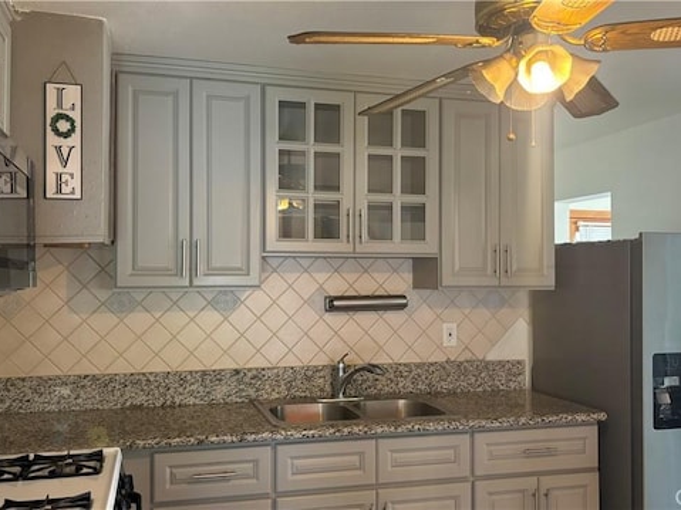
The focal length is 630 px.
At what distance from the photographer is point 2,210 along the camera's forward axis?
1.59 m

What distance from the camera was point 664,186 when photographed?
11.8ft

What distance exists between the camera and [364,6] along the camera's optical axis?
2052 millimetres

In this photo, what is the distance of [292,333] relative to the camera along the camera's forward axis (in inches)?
115

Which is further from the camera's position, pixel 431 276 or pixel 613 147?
pixel 613 147

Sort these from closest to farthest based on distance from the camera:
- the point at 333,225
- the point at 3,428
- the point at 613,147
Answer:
the point at 3,428 → the point at 333,225 → the point at 613,147

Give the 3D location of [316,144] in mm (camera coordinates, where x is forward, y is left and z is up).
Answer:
(2733, 105, 480)

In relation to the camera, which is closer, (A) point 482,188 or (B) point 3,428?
(B) point 3,428

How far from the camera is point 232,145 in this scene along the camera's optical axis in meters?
2.60

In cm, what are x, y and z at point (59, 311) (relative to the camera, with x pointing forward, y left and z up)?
(262, 118, -24)

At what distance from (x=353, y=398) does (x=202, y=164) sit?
4.09ft

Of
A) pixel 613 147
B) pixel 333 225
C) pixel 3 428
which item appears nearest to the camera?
pixel 3 428

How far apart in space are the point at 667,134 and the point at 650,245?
53.2 inches

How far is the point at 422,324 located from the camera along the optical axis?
10.3ft

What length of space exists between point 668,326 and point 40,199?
7.97 feet

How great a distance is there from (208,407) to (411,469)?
35.3 inches

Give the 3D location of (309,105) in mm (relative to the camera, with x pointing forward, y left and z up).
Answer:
(2730, 136, 645)

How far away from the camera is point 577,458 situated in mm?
2648

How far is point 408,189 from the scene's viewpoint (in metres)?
2.87

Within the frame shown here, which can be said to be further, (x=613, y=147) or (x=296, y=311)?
(x=613, y=147)

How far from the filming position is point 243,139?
2.62 m

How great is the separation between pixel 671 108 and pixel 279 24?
2302 mm

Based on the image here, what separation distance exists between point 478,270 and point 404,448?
900mm
